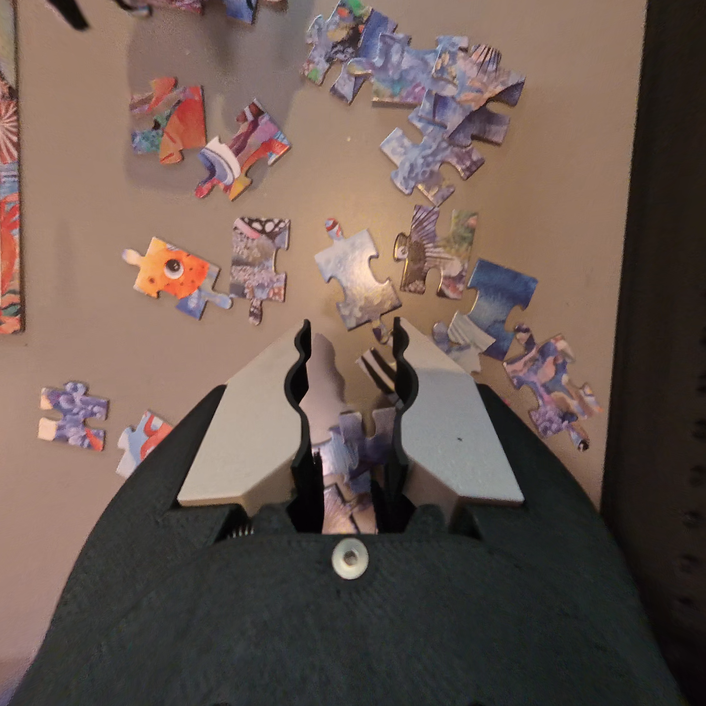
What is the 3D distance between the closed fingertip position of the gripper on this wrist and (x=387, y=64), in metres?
0.14

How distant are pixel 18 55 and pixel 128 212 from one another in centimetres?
11.8

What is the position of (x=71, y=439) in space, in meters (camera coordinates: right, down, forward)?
(-0.185, 0.057, 0.195)

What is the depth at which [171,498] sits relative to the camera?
2.44 inches

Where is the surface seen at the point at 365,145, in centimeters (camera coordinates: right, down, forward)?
(0.7, -11.5, 16.4)

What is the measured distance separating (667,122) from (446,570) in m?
0.21

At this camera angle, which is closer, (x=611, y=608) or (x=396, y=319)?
(x=611, y=608)

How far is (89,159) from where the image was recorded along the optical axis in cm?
18.2

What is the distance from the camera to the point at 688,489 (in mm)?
138

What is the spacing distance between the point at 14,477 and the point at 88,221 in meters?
0.18

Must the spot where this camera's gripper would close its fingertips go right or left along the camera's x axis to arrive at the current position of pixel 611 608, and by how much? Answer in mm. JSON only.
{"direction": "right", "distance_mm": 41}

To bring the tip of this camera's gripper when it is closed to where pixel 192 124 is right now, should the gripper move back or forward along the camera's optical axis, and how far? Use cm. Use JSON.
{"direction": "forward", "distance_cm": 2.2}

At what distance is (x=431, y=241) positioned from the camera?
16.3 cm

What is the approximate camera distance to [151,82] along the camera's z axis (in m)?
0.17

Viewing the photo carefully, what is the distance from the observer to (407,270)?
0.544 feet

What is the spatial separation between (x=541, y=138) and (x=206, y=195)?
18.7 cm

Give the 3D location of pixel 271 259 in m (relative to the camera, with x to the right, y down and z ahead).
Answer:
(-0.048, -0.054, 0.173)

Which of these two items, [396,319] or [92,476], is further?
[92,476]

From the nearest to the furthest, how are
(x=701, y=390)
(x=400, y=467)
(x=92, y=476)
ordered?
(x=400, y=467)
(x=701, y=390)
(x=92, y=476)

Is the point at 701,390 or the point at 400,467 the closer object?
the point at 400,467

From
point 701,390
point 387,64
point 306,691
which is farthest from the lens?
point 387,64

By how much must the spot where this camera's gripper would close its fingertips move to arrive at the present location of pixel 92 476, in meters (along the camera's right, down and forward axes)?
(-0.172, 0.097, 0.044)

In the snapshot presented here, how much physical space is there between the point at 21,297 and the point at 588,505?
0.995 feet

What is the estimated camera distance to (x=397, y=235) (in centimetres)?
16.5

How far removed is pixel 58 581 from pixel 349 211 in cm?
31.2

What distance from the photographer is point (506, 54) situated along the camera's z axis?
15.4 cm

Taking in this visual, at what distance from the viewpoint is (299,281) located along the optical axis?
174mm
